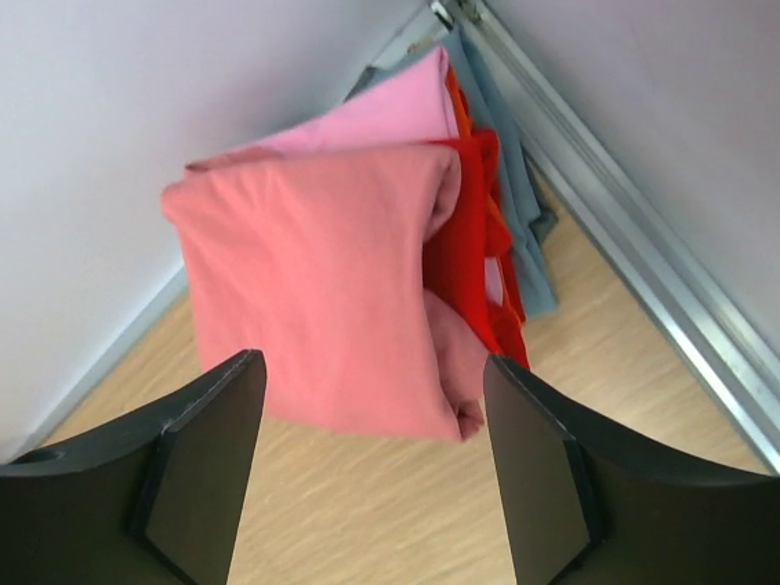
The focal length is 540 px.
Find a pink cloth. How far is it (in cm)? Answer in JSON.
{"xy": [303, 244], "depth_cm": 35.1}
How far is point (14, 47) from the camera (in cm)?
33.0
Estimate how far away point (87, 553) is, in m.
0.063
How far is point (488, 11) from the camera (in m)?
0.456
